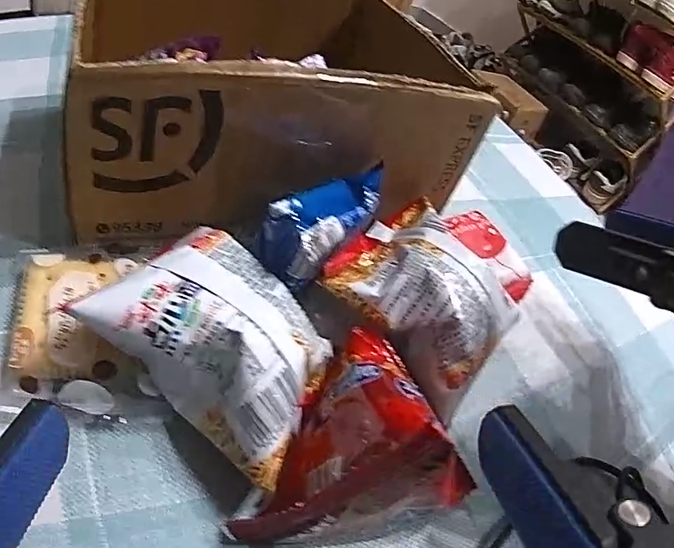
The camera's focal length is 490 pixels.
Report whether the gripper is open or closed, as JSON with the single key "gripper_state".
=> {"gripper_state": "open"}
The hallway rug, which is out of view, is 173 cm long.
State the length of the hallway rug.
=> The hallway rug is 173 cm long.
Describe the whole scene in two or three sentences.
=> Several packaged snacks in white, red, blue and yellow wrappers lie on a pale green and white checked tablecloth. Behind them stands an open cardboard box marked SF with more packets inside. A rack holding shoes is in the background at the upper right.
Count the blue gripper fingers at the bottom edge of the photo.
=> Two blue fingers
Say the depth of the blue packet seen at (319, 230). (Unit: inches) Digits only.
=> 9
